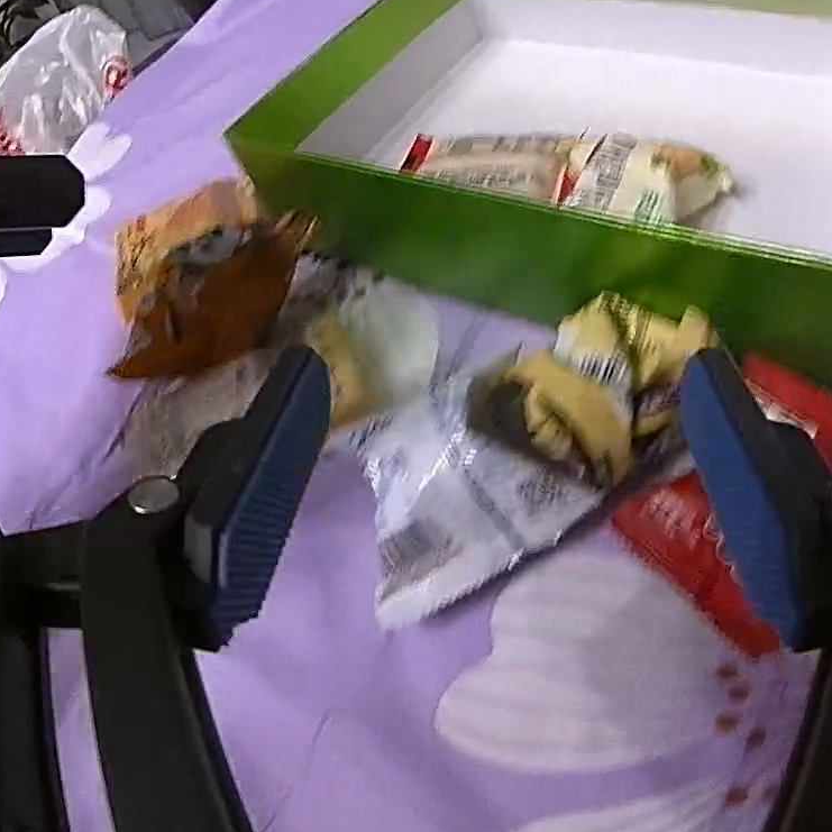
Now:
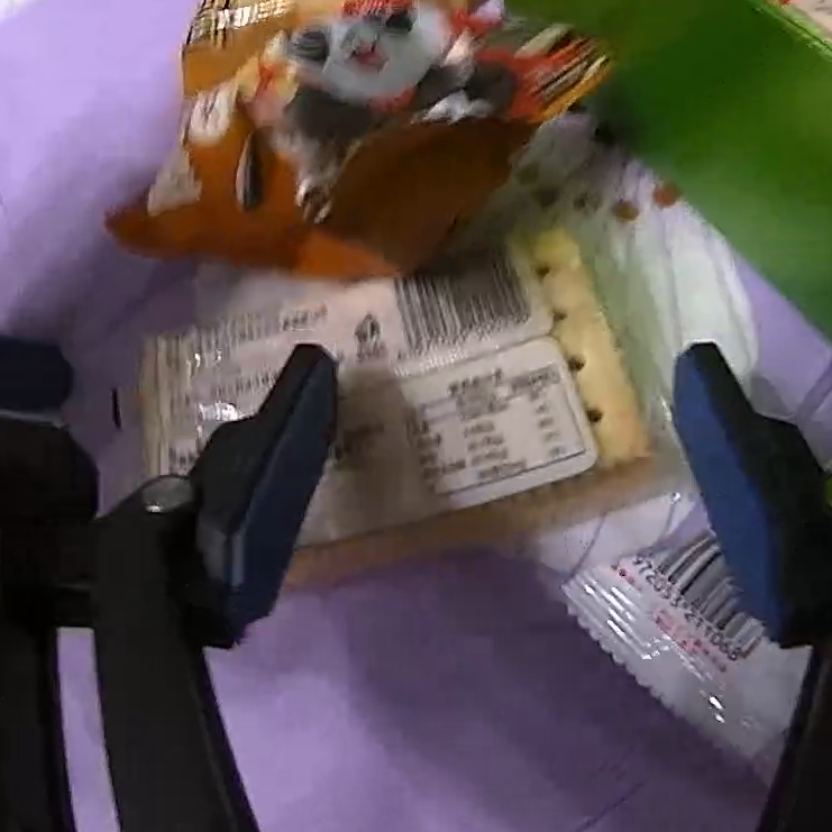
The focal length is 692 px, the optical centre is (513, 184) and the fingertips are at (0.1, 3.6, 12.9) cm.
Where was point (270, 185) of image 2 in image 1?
[182, 327]
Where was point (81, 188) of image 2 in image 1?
[77, 384]
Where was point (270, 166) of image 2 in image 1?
[179, 318]
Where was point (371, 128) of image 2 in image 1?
[213, 270]
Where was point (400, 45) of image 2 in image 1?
[220, 240]
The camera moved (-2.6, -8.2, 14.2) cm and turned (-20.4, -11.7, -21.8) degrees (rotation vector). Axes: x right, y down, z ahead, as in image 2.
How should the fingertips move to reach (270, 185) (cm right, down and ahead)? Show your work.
In image 1: (182, 327)
Lens distortion: large, but it has little effect on this depth
Without the rotation = (182, 327) rotated by (20.4, 11.7, 21.8) degrees = (354, -19)
Parallax in y = -19 - 185 = -204 px
Pixels from centre = -19 - 184 = -203 px
Depth = (focal length · move down - pixels from centre · move ahead) / parallax = (692 · (-8.2) - (-203) · 14.2) / (-204) = (-5674.4 - (-2882.6)) / (-204) = -2791.8 / (-204) = 13.7 cm
Right of the camera ≈ -5.0 cm
Down from the camera ≈ 0.0 cm
From the fingertips = (right, down, depth) - fingertips = (-5.0, 0.0, 13.7) - (0.1, 3.6, 12.9) = (-5.1, -3.6, 0.8) cm
Between the fingers? no
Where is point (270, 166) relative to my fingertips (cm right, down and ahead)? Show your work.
In image 1: (179, 318)
Lens distortion: large, but it has little effect on this depth
Without the rotation = (179, 318) rotated by (20.4, 11.7, 21.8) degrees = (354, -29)
Parallax in y = -29 - 166 = -195 px
Pixels from centre = -29 - 184 = -213 px
Depth = (focal length · move down - pixels from centre · move ahead) / parallax = (692 · (-8.2) - (-213) · 14.2) / (-195) = (-5674.4 - (-3024.6)) / (-195) = -2649.8 / (-195) = 13.6 cm
Right of the camera ≈ -5.0 cm
Down from the camera ≈ -0.4 cm
From the fingertips = (right, down, depth) - fingertips = (-5.0, -0.4, 13.6) - (0.1, 3.6, 12.9) = (-5.1, -4.0, 0.7) cm
Between the fingers? no
